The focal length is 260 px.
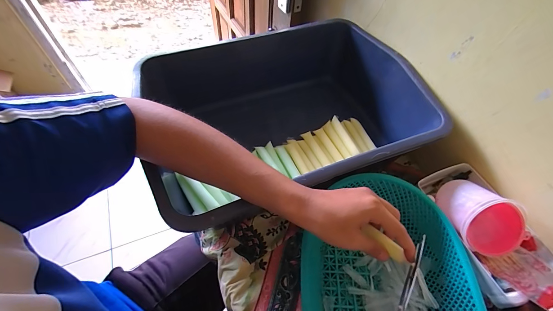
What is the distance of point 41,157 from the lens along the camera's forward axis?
243 millimetres

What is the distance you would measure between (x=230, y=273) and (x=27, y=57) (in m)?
1.617

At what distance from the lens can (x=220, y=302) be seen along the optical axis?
56.3 cm

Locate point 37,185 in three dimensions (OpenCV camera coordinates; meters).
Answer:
(-0.219, 0.028, 0.239)

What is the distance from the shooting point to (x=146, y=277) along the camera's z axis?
1.635 feet

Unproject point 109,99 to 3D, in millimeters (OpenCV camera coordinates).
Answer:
(-194, -64, 302)

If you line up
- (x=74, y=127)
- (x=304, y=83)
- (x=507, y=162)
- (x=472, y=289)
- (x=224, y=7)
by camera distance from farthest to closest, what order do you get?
(x=224, y=7)
(x=304, y=83)
(x=507, y=162)
(x=472, y=289)
(x=74, y=127)

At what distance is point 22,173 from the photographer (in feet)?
0.758

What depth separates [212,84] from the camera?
0.597 meters

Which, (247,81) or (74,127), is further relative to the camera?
(247,81)

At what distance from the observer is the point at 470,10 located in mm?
398

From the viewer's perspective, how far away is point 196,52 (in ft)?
1.752

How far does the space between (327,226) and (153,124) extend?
0.239 m

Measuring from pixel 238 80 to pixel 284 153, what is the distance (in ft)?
0.691

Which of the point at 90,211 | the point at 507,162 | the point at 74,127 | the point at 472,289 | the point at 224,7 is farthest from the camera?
the point at 224,7

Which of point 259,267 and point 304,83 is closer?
point 259,267

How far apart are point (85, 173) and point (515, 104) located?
22.15 inches

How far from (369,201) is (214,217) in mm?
189

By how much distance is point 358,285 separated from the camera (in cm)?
42.0

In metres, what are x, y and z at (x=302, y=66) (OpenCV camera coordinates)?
(0.062, -0.213, 0.624)

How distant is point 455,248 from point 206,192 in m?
0.392

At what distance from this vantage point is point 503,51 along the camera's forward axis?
37.0 centimetres
